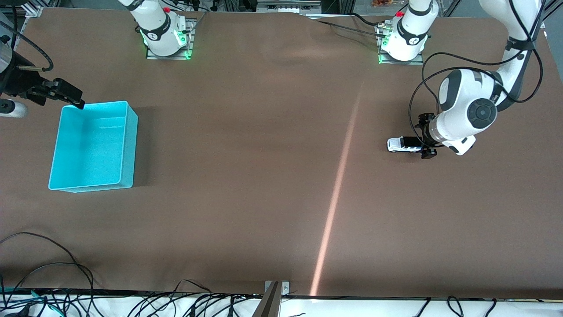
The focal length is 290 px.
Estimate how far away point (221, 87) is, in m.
1.200
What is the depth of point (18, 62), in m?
0.522
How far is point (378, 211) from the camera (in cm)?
103.8
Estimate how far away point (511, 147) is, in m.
1.124
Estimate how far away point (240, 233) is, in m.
1.013
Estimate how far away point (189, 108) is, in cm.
117.2
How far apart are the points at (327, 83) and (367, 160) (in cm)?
36.6
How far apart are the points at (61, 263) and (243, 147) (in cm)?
73.8
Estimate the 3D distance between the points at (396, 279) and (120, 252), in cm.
94.7
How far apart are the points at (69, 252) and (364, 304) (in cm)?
102.2
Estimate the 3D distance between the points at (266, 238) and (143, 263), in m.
0.428
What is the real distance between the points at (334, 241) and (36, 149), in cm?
119.5
